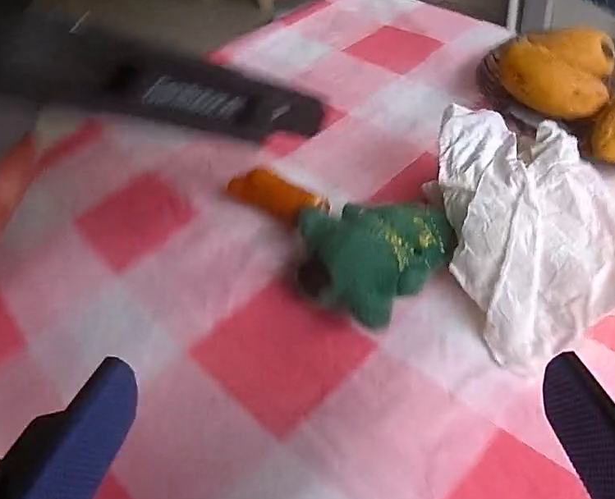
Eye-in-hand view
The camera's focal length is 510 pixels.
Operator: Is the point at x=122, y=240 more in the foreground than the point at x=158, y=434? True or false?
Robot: False.
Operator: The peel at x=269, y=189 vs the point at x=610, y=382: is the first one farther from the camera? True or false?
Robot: True.
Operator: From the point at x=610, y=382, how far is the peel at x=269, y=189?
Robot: Around 166 mm.
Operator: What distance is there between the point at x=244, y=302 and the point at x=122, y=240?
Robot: Around 73 mm.
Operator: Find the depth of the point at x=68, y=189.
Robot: Around 260 mm.
